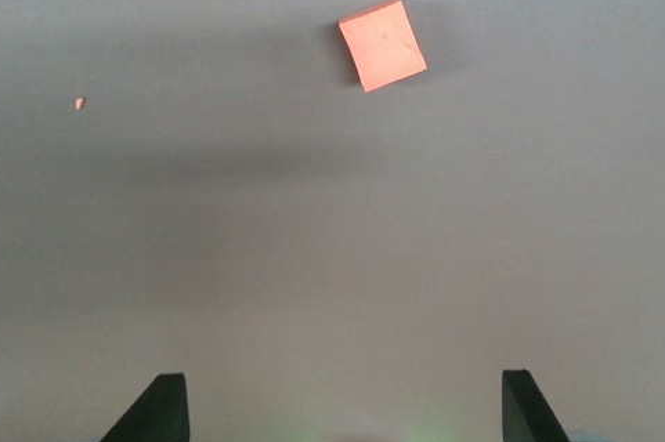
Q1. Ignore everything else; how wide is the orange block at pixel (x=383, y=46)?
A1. About 5.9 centimeters

